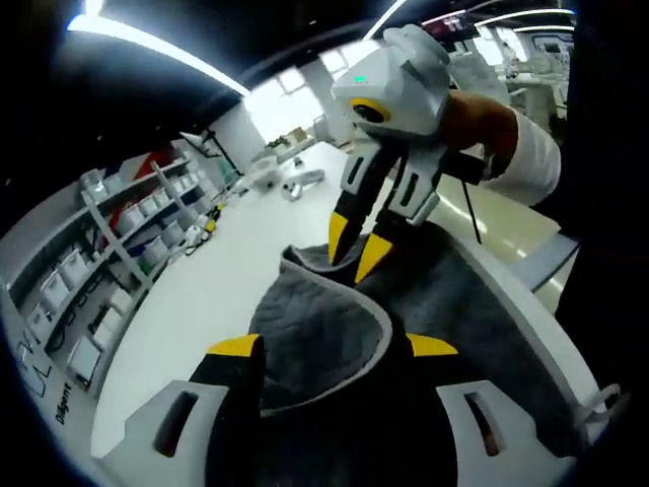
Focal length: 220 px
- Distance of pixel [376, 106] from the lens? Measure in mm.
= 113
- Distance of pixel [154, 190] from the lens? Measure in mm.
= 2739
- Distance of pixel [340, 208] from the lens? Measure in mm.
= 197
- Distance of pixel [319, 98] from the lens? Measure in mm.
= 4617
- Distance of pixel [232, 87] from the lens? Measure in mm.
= 3198
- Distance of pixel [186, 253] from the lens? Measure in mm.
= 838
